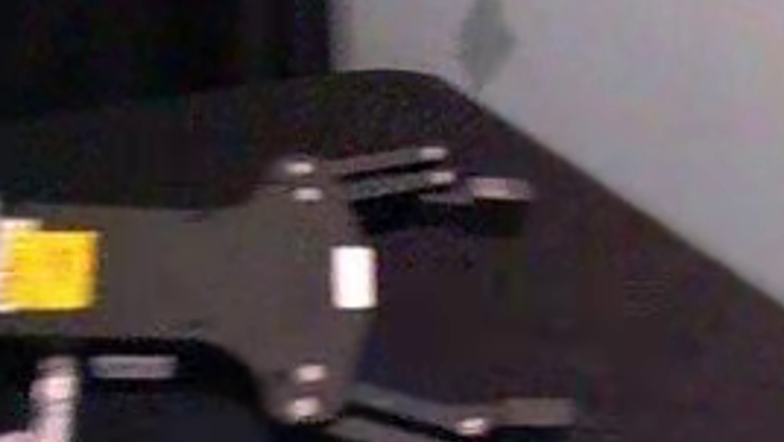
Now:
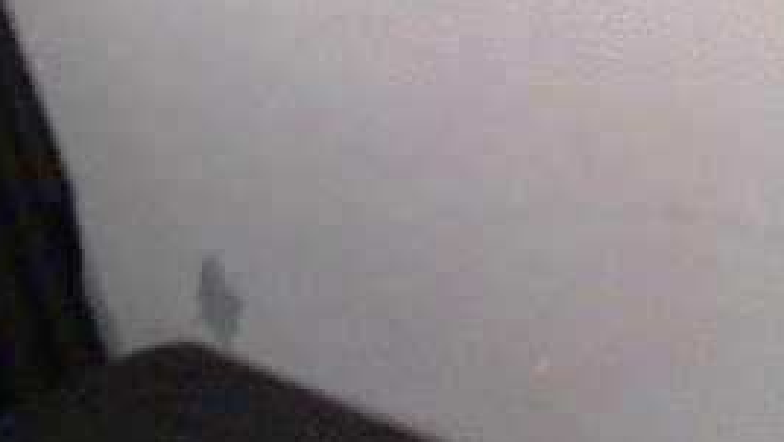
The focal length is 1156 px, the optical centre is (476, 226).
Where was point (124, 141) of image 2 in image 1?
out of view
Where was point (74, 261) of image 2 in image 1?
out of view
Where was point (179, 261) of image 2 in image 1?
out of view
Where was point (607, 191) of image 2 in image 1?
out of view
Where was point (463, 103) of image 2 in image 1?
out of view
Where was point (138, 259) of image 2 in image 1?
out of view
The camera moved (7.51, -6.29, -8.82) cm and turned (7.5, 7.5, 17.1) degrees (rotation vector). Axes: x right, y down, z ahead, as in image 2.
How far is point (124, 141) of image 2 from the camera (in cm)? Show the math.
Same point in image 1: out of view, so can't triangulate
Depth by eye ≈ 85.8 cm
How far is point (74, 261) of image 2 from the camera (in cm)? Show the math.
Same point in image 1: out of view, so can't triangulate
Depth by eye ≈ 99.5 cm
